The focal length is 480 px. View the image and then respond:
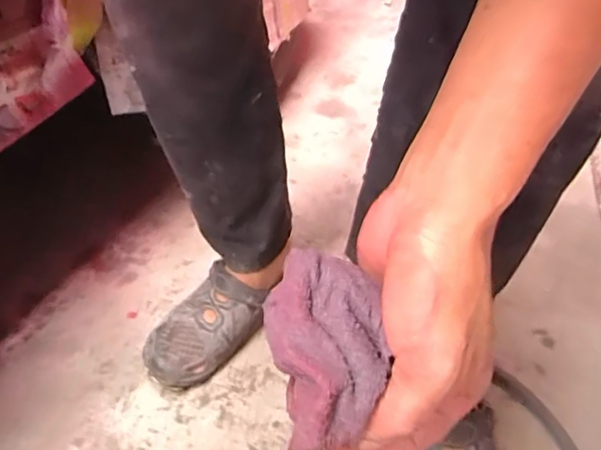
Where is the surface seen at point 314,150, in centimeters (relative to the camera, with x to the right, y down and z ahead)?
(2.5, -15.6, 99.5)

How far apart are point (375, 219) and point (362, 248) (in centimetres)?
1.9

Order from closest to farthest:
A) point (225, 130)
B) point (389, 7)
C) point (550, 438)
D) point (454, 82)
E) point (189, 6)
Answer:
point (454, 82) → point (189, 6) → point (225, 130) → point (550, 438) → point (389, 7)

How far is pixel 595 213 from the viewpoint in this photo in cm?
83.3

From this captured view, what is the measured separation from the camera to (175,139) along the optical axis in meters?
0.471

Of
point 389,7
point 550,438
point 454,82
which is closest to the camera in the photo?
point 454,82

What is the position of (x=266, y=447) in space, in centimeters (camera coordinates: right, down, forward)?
(-4.0, 25.0, 56.0)

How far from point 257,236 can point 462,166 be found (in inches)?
15.84

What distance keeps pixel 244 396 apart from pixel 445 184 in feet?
1.522

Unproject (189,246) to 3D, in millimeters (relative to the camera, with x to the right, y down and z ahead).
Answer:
(-187, 34, 794)

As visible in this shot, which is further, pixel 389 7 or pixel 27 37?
pixel 389 7

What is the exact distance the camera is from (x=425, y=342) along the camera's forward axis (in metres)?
0.215

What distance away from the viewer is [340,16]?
5.217ft

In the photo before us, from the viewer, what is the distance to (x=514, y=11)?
228 millimetres

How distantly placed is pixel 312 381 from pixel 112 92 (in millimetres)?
622

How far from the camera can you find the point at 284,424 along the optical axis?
1.896 ft

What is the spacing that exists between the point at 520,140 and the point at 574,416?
49.7 centimetres

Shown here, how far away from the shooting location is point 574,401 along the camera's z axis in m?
0.604

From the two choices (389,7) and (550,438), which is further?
(389,7)

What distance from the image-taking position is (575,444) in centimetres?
55.6

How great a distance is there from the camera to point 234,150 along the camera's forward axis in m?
0.489

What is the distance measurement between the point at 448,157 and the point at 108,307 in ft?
2.004

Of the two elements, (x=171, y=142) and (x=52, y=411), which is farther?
(x=52, y=411)
